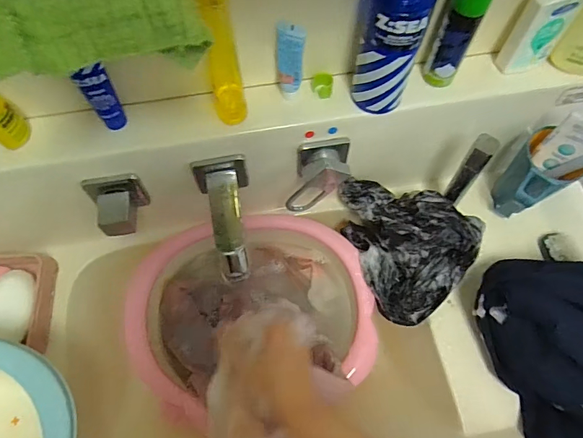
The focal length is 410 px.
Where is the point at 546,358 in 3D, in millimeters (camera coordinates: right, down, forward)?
(273, 149, 438)

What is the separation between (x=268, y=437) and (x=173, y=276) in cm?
27.7

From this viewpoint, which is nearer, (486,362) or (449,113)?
(486,362)

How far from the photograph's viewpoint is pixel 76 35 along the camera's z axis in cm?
24.1

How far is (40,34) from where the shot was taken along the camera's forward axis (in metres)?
0.237

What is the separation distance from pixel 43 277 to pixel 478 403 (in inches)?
21.65

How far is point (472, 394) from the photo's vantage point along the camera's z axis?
48.8 cm

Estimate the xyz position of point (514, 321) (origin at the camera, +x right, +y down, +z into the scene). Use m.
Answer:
(0.245, 0.113, 0.451)

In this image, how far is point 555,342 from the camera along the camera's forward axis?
0.430m

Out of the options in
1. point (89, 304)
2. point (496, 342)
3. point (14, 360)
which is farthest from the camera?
point (89, 304)

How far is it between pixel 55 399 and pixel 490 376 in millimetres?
480

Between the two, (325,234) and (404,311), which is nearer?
(404,311)

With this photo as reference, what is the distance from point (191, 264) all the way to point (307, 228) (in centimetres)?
17.7

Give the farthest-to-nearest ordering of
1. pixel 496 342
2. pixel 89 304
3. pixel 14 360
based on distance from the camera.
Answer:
pixel 89 304 → pixel 496 342 → pixel 14 360

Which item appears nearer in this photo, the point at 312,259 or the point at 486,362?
the point at 486,362

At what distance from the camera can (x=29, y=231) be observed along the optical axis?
0.592 meters

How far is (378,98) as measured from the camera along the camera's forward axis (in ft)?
1.369

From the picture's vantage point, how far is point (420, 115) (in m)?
0.583

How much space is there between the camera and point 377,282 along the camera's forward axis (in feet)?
1.732

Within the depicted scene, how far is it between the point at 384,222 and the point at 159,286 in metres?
0.315

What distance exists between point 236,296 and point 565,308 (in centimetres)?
39.2

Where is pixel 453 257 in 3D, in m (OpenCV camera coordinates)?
(0.201, 0.048, 0.508)

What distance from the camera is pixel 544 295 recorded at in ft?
1.439
